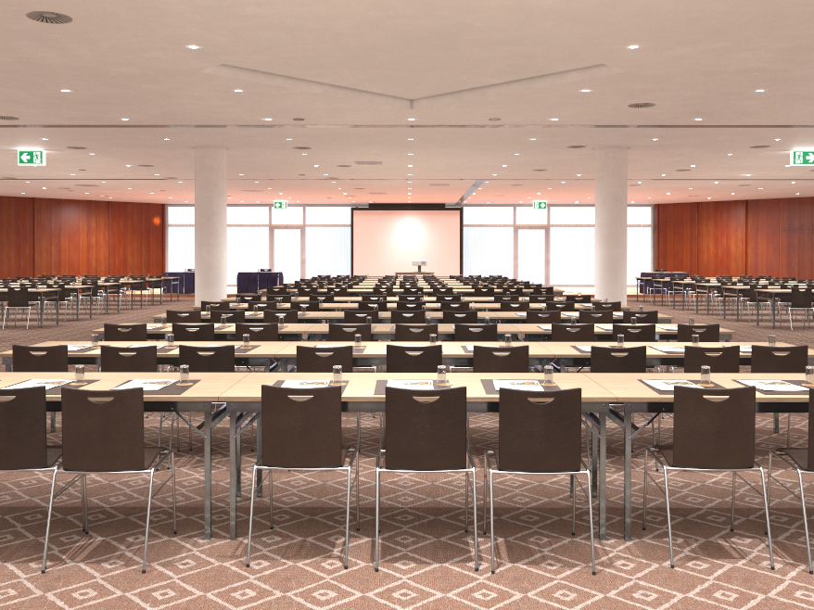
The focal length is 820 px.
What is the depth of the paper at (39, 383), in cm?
508.1
